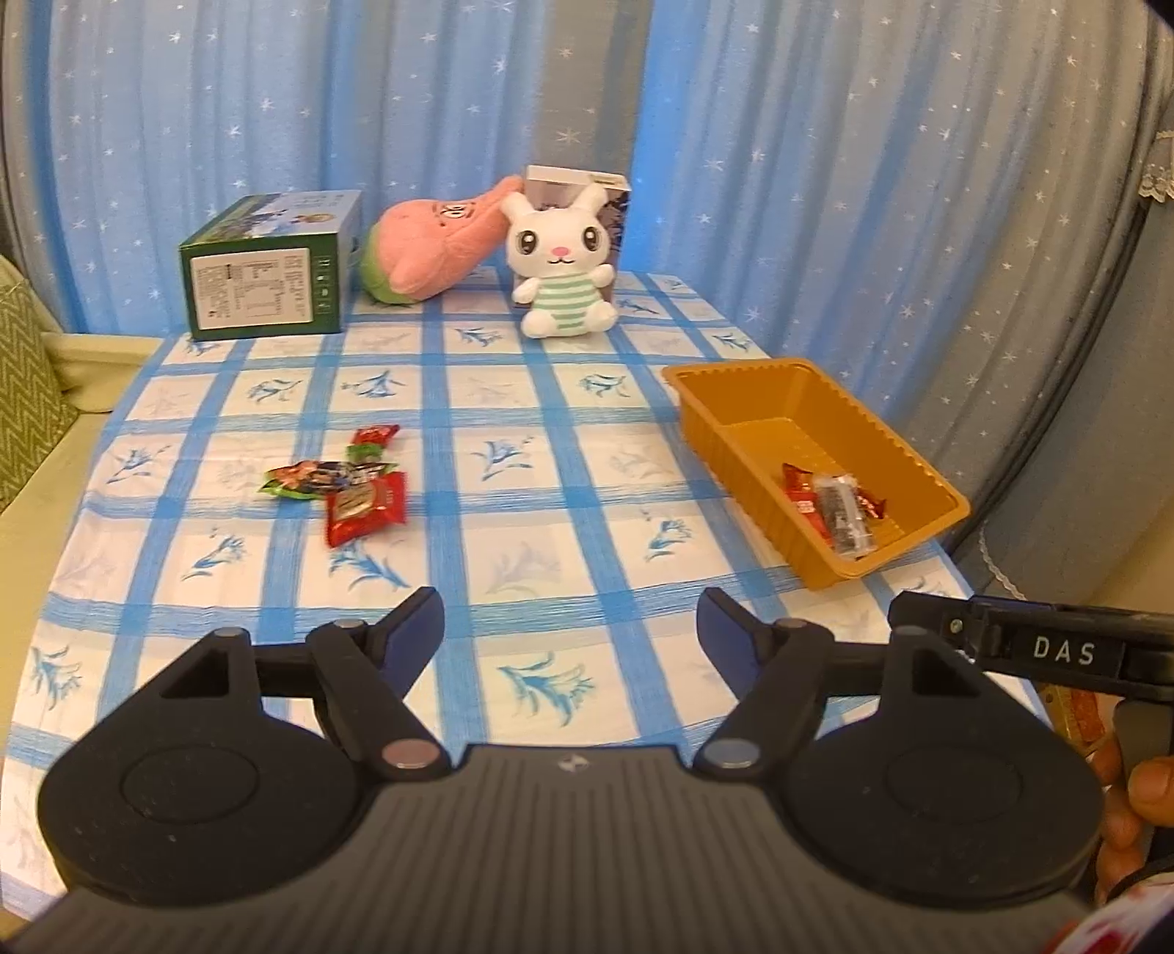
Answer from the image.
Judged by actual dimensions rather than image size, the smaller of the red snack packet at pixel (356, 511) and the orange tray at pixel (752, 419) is the red snack packet.
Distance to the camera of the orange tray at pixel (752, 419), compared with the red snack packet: farther.
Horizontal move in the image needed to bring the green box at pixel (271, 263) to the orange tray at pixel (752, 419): right.
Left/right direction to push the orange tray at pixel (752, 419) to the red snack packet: left.
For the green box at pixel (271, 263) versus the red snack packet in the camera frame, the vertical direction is up.
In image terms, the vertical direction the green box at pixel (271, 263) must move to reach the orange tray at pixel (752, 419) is down.
